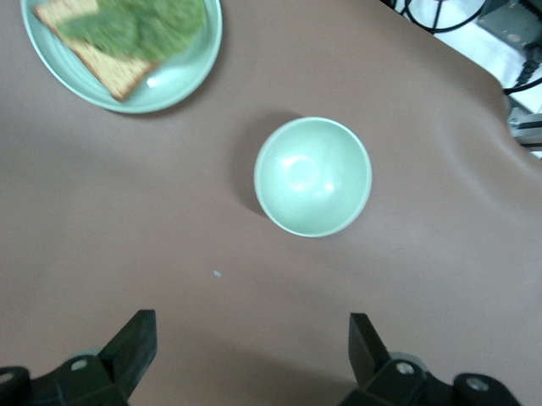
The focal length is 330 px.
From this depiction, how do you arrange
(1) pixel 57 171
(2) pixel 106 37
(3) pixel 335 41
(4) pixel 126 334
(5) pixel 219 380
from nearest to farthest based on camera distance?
(4) pixel 126 334, (2) pixel 106 37, (1) pixel 57 171, (3) pixel 335 41, (5) pixel 219 380

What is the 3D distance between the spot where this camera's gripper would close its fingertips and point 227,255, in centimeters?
26.4

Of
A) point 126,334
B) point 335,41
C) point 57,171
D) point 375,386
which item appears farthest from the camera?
point 335,41

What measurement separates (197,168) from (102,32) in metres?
0.169

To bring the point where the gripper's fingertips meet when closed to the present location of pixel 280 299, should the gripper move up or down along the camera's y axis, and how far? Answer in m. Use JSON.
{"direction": "down", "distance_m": 0.064}

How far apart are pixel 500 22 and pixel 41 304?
26.90 inches

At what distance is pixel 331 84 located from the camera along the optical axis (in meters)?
0.414

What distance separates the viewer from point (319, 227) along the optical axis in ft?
1.290

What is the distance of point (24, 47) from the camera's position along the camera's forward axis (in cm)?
35.6

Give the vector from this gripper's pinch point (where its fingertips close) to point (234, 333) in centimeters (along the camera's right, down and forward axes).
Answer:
(-4.2, 10.8, 27.3)

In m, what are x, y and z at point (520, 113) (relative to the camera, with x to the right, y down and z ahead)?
(0.340, -0.128, 0.448)

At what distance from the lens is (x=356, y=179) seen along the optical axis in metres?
0.391

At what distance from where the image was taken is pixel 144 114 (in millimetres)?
385

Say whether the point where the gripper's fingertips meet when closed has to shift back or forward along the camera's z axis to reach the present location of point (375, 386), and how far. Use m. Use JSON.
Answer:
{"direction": "back", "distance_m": 0.071}

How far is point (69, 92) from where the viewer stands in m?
0.369

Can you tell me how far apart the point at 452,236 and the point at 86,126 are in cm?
50.2

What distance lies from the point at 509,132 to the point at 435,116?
11.7cm

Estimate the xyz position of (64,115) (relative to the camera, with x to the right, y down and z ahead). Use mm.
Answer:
(-238, -104, 371)

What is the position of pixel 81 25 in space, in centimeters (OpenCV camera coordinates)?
(-19.3, -18.2, 32.7)

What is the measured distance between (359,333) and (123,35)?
1.168 ft

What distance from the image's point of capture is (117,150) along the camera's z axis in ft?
1.265

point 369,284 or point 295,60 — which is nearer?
point 295,60

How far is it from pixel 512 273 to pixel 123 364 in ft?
1.854

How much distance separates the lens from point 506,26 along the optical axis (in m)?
0.429

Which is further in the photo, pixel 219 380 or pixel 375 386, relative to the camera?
pixel 219 380

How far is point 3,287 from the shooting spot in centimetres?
38.4
